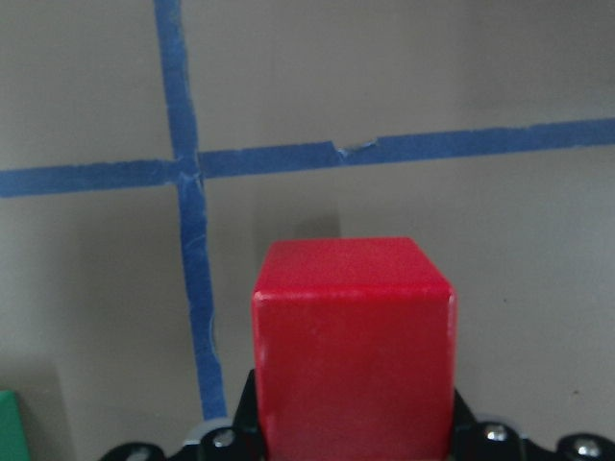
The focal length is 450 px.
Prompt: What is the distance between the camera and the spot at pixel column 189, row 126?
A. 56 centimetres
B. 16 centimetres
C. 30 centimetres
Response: B.

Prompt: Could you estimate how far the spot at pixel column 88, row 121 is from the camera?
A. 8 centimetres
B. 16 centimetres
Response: B.

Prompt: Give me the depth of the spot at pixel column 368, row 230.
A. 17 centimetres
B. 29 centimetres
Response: A.

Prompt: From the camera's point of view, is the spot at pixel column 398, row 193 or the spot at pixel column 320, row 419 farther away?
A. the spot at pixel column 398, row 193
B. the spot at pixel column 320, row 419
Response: A.

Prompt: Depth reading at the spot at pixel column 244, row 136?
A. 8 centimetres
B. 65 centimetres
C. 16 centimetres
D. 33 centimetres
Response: C.

